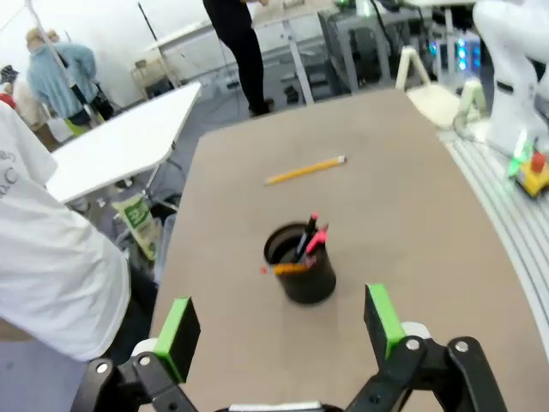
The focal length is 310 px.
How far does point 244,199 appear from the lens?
2.117 feet

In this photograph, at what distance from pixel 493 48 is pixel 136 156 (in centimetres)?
108.5

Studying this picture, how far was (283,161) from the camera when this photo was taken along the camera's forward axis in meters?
0.694

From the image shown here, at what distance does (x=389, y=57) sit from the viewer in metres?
2.248

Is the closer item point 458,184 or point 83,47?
point 458,184

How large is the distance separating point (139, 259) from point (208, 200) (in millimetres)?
1269

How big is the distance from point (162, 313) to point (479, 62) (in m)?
3.138

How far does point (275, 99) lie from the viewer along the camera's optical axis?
2.908m

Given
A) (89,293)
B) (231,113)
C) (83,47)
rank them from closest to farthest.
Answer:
(89,293) < (83,47) < (231,113)

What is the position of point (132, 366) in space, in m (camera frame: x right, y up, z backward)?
(-0.054, -0.057, -0.098)

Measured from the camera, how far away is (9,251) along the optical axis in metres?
0.415

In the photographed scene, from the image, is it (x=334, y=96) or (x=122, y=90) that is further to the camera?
(x=122, y=90)

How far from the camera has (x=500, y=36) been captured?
1.559ft

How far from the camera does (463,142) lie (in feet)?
2.458

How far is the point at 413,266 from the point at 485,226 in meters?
0.148

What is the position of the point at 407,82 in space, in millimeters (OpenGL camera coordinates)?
(1051, 1059, -2224)

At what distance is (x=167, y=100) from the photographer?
1250 mm
